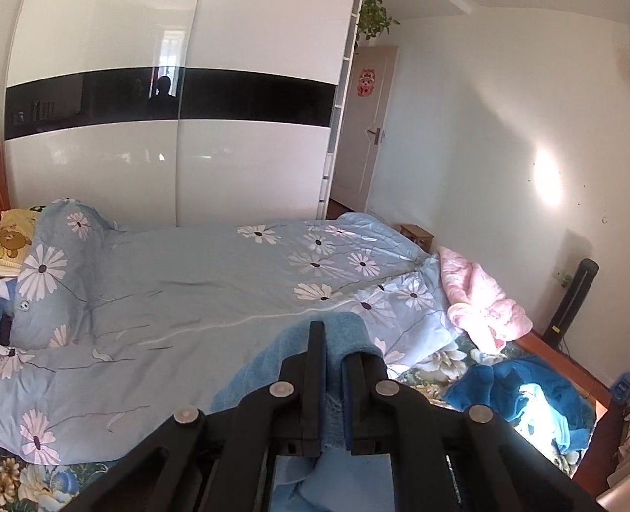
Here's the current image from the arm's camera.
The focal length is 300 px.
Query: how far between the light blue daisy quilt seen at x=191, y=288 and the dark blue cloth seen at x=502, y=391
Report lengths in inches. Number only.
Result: 41.0
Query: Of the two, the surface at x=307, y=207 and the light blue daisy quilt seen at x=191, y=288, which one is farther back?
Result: surface at x=307, y=207
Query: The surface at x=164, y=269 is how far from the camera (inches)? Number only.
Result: 41.4
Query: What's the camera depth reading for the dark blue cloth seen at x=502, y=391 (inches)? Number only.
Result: 26.7
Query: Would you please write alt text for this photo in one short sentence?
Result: A black gripper holds a piece of blue fabric in a sunlit bedroom.
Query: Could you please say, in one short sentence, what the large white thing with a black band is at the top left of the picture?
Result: It is a glossy wardrobe with sliding doors.
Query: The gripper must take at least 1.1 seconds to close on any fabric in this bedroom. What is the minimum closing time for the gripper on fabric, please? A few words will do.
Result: At least 1.1 seconds.
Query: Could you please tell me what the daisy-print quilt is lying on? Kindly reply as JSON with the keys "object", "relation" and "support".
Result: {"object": "daisy-print quilt", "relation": "on", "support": "bed"}
